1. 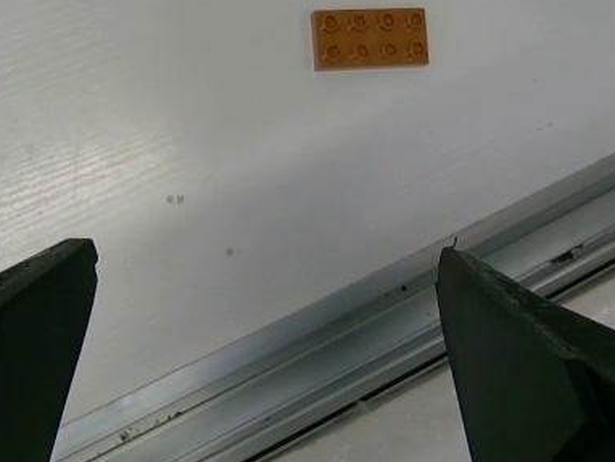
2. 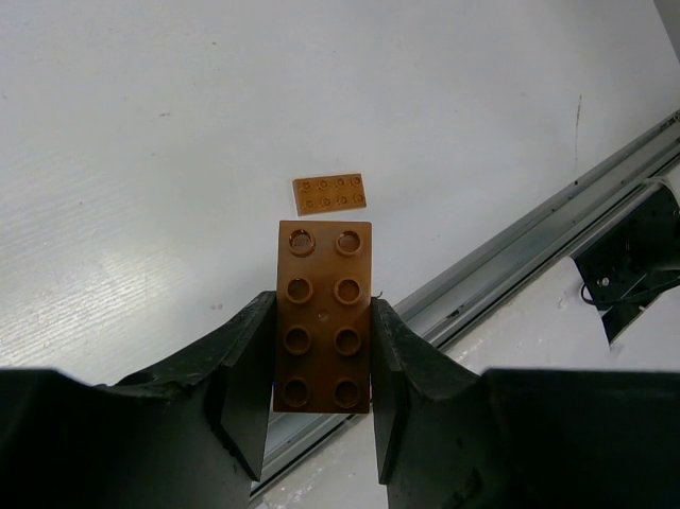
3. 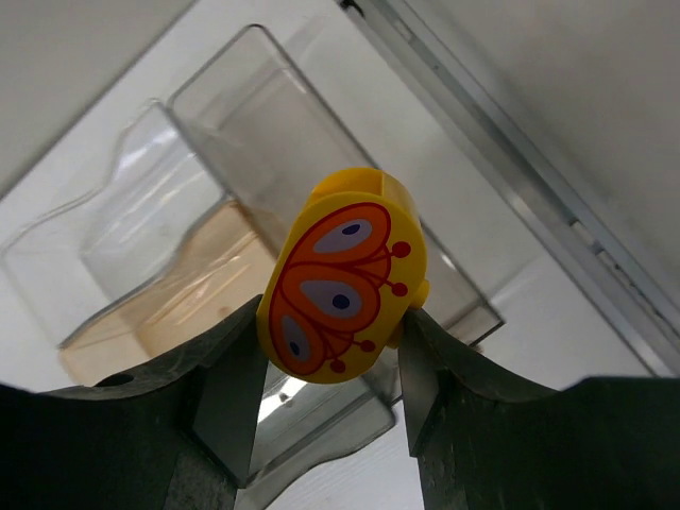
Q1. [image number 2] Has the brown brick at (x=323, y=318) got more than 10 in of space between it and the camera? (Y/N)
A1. N.

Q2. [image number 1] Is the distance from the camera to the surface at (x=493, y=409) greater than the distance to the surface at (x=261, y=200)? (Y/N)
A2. N.

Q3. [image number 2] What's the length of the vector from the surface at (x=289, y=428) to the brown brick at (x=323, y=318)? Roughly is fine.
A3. 10 in.

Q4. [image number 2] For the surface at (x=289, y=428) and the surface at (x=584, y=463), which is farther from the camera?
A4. The surface at (x=289, y=428).

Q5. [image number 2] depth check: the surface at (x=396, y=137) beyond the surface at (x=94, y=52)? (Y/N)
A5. Y.

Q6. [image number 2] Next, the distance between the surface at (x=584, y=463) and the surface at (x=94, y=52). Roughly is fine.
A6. 16 in.

